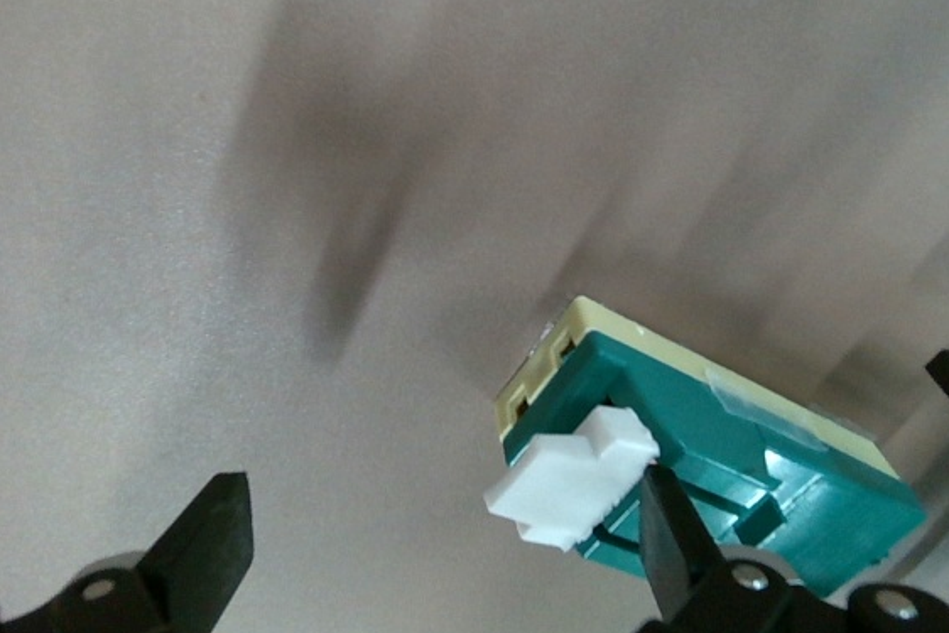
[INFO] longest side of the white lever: 0.040 m
